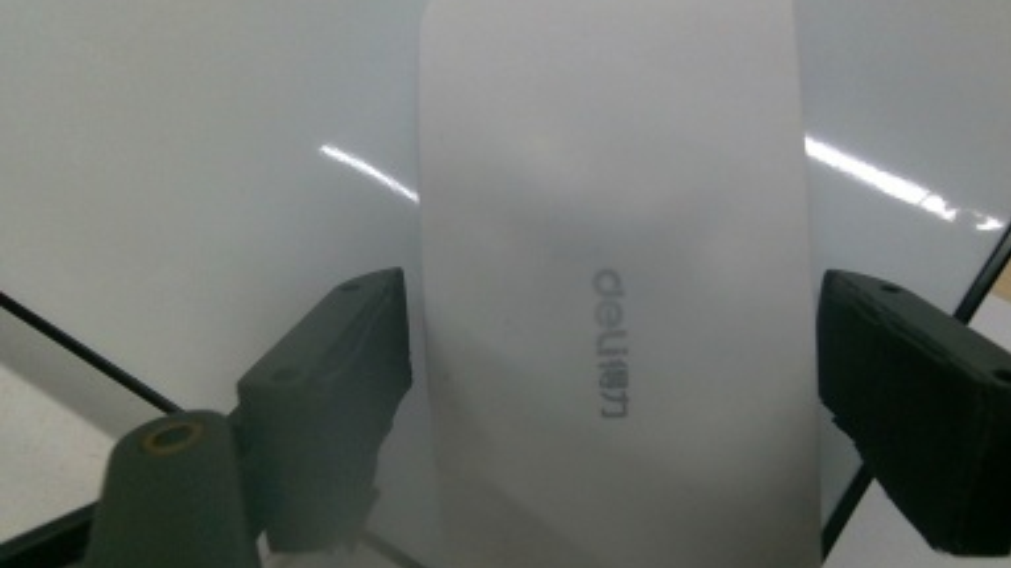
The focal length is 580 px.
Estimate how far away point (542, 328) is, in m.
0.09
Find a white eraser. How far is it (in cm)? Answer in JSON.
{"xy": [616, 207], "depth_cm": 8.7}
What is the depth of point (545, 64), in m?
0.09
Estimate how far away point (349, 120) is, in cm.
12.3
